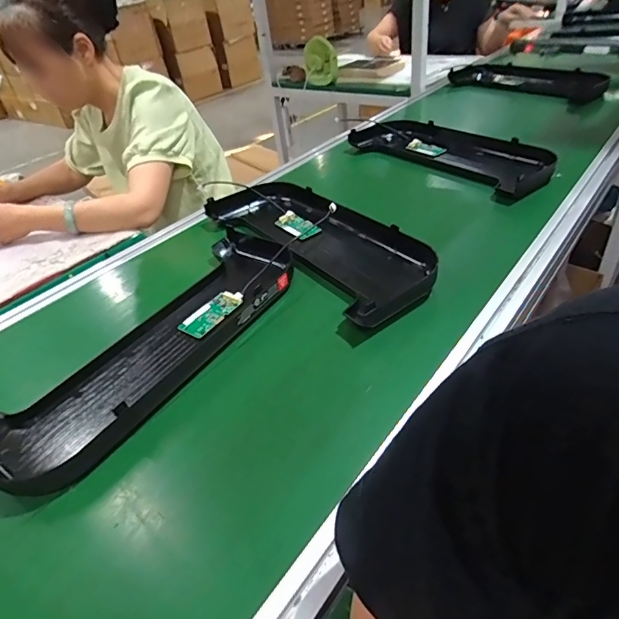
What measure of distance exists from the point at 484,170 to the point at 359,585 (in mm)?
970

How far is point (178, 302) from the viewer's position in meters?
0.698

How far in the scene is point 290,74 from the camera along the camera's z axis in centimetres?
200.9

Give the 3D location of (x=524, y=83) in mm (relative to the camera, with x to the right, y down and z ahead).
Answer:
(736, -775, 1468)

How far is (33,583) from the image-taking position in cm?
43.8

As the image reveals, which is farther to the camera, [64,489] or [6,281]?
[6,281]

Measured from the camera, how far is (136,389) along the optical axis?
57.3 centimetres

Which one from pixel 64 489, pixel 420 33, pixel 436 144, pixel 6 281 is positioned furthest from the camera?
pixel 420 33

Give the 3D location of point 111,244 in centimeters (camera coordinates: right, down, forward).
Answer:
(-39.4, -13.0, 87.6)

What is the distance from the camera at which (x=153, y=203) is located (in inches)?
37.04

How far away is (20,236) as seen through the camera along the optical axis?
929 millimetres

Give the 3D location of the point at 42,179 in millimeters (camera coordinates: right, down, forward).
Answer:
(-701, -344, 1149)

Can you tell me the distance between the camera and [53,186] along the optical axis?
1.164 meters

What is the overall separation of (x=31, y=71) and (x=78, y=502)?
856 millimetres

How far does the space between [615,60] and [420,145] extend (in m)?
0.951

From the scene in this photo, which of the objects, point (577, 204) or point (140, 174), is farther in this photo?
point (140, 174)

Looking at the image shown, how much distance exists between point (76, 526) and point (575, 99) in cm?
157.4

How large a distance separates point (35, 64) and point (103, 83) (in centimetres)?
12.9

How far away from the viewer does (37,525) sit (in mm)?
463

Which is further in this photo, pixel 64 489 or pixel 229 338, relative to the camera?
pixel 229 338

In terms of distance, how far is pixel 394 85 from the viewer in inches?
68.09

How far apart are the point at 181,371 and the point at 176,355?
5.7 centimetres

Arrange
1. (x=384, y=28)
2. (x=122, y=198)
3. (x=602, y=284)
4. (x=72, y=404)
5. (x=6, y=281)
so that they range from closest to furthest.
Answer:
1. (x=72, y=404)
2. (x=6, y=281)
3. (x=122, y=198)
4. (x=602, y=284)
5. (x=384, y=28)
